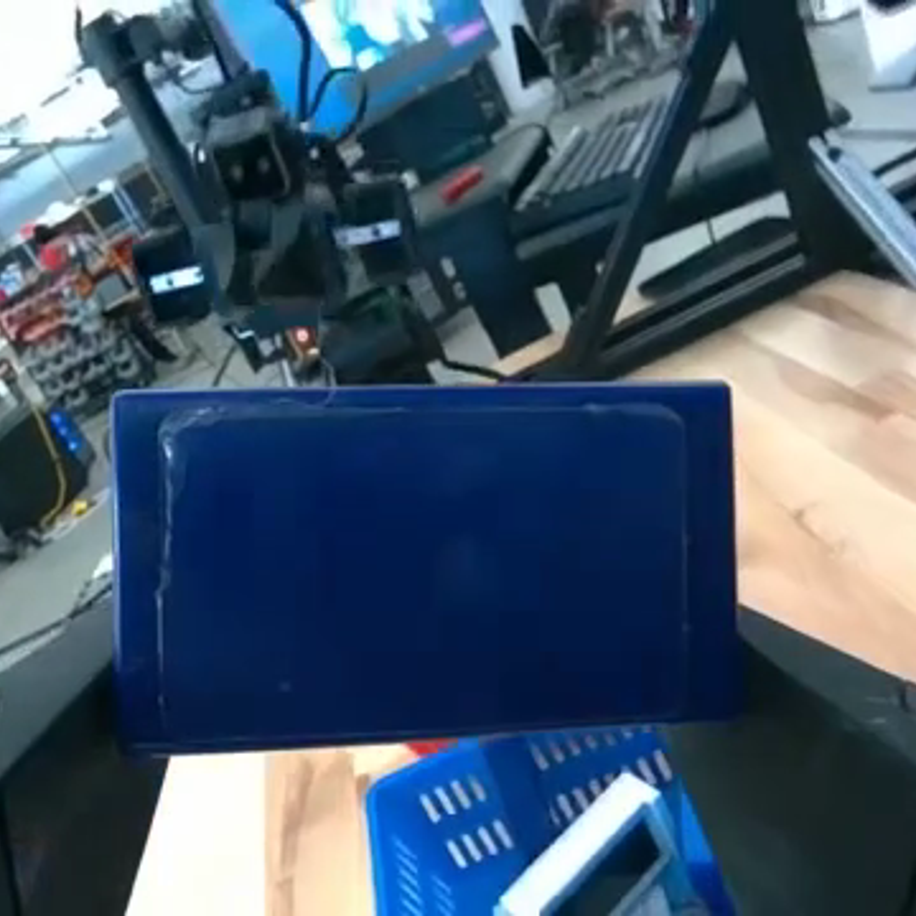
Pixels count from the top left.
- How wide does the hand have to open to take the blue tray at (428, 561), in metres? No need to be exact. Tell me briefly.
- 0.03 m or so.
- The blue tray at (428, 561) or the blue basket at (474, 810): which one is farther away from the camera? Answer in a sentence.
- The blue basket is the farther one.
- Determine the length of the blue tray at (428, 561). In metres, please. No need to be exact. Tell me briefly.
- around 0.06 m
